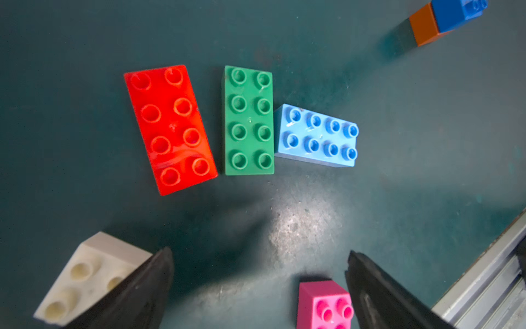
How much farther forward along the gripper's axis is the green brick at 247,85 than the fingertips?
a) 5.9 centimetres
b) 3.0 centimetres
a)
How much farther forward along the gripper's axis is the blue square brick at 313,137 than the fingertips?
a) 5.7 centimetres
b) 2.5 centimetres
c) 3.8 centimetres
a)
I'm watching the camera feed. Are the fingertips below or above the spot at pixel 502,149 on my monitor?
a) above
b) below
b)
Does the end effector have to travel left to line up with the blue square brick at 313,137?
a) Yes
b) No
b)
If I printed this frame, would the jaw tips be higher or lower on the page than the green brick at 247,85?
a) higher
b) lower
b)
